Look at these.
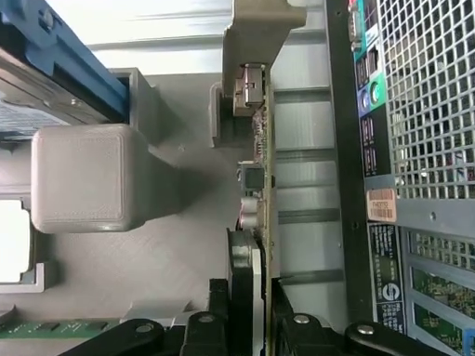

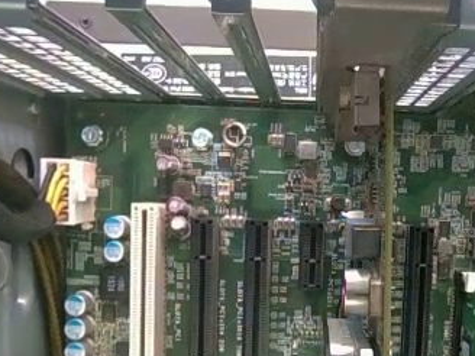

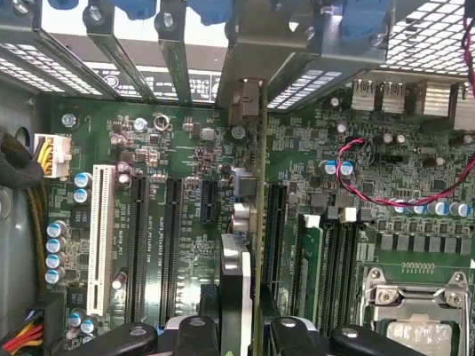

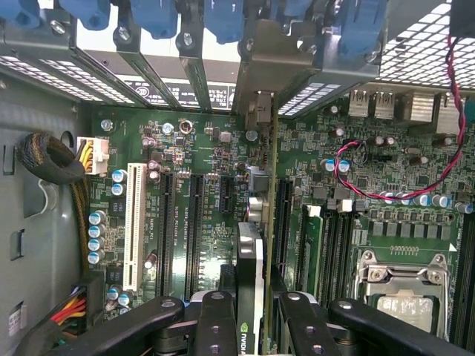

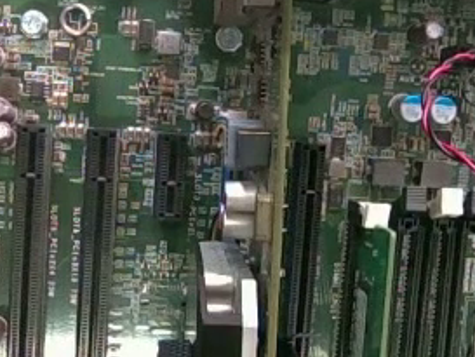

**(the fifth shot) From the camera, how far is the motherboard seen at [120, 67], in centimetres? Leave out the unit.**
20.5

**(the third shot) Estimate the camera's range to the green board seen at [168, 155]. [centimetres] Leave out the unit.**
20.8

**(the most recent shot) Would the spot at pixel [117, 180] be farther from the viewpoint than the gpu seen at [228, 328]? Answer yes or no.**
yes

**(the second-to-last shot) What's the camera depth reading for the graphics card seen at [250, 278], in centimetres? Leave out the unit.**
12.8

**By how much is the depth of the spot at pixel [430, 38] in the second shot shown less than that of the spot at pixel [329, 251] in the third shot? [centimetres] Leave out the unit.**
9.9

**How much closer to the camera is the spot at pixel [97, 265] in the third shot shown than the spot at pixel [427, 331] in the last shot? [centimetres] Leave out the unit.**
3.0

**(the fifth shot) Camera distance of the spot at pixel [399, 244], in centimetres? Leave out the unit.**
21.8

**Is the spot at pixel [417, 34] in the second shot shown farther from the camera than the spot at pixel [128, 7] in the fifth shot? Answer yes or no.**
no

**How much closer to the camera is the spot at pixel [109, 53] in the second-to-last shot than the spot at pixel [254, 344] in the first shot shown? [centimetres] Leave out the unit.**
2.7

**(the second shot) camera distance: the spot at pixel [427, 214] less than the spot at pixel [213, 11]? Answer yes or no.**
no

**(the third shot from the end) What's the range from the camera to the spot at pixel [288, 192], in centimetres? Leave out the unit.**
21.7

